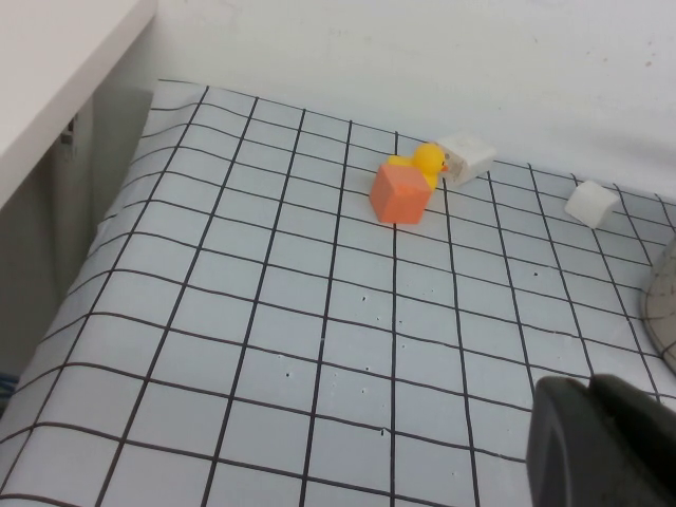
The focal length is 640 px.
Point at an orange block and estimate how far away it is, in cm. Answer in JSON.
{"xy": [399, 190], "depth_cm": 53.1}
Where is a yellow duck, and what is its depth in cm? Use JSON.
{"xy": [428, 158], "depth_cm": 58.9}
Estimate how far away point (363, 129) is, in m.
0.680
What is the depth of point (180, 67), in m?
0.680
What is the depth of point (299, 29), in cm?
64.7
